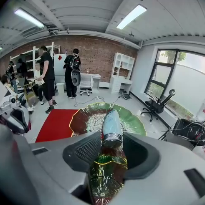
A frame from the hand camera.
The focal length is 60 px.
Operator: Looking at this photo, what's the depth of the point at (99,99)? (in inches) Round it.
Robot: 95 inches.
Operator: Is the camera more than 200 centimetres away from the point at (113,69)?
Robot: Yep.
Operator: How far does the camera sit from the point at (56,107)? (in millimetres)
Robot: 1756 millimetres.
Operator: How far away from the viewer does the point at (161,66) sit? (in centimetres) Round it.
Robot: 172 centimetres.
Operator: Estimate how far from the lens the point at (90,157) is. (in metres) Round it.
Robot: 0.07 metres.
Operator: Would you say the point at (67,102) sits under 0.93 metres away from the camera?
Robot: Nope.
